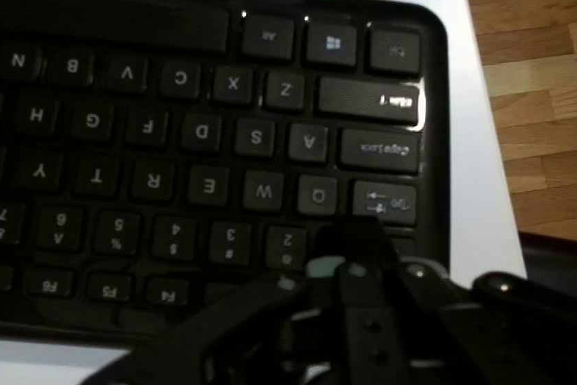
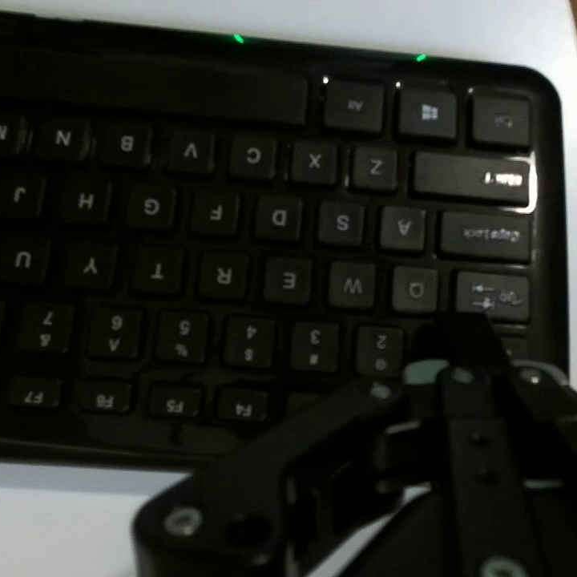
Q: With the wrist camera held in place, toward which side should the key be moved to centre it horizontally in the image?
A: right
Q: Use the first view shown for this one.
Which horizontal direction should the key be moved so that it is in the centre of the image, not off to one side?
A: left
